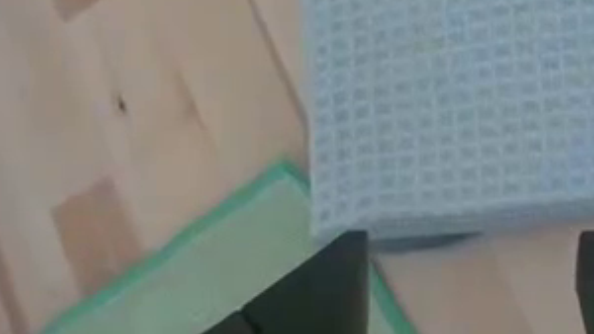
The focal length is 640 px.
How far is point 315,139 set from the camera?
257 millimetres

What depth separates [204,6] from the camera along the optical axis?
0.281 meters

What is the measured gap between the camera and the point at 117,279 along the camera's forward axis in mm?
298

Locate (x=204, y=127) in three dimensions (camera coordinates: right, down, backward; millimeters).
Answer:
(-37, -17, -281)

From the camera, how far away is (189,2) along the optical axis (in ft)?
0.933

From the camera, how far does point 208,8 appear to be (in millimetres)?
280

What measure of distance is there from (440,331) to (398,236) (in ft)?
0.127

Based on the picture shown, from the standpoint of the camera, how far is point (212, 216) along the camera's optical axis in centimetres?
27.8

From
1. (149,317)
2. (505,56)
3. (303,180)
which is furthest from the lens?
(149,317)

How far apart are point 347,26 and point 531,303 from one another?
4.98 inches

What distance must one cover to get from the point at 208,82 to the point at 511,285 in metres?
0.149

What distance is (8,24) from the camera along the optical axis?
327 millimetres

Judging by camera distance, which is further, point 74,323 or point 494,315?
point 74,323

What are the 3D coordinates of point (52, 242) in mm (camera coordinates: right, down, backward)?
(-108, 34, -316)

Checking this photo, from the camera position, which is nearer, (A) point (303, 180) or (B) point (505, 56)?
(B) point (505, 56)

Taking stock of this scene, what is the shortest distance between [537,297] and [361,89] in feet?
0.336

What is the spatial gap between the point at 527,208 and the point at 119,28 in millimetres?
193

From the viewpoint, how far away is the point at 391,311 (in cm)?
24.3

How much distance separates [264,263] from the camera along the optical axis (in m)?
0.267

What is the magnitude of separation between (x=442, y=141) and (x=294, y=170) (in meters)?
0.062

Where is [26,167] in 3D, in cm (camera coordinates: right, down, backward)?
(-12.2, 0.0, -32.2)

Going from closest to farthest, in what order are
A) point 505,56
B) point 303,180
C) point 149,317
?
point 505,56, point 303,180, point 149,317

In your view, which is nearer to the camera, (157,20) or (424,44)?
(424,44)
